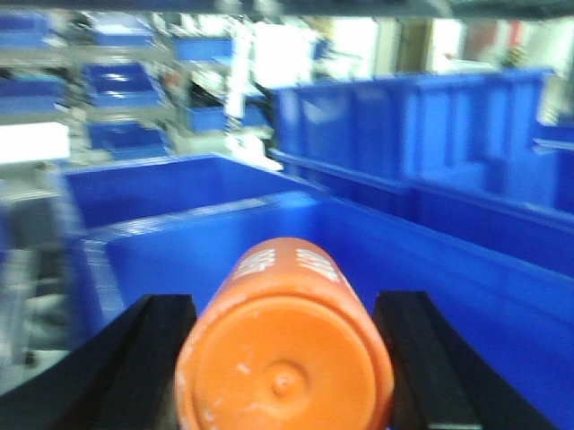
How far away does the point at (504, 247) sit from the point where this was shot? Reply in plain English.
Maybe 0.548 m.
Okay, the point at (365, 107) versus the orange cylinder seen at (284, 354): which one's closer to the camera? Reply in plain English.
The orange cylinder seen at (284, 354), I think.
For this image, determine the depth of the blue bin seen at (466, 268). Reply in plain English.
Roughly 0.419 m from the viewpoint.
Check if the point at (134, 188) is closer to camera than the point at (30, 134).
yes
what is distance of the point at (387, 336) to the camera
Reply in plain English.
Maybe 0.097 m.
Which of the point at (402, 186) and the point at (532, 236) is at the front, depth-wise? Reply in plain English.
The point at (532, 236) is in front.
Can you estimate how far the blue bin seen at (466, 268) is from the orange cylinder seen at (284, 354)? Reply in plain English.
It comes to 0.373 m.
what is distance between the point at (504, 247) and the point at (387, 336)
Reply in plain English.
I get 0.519 m.
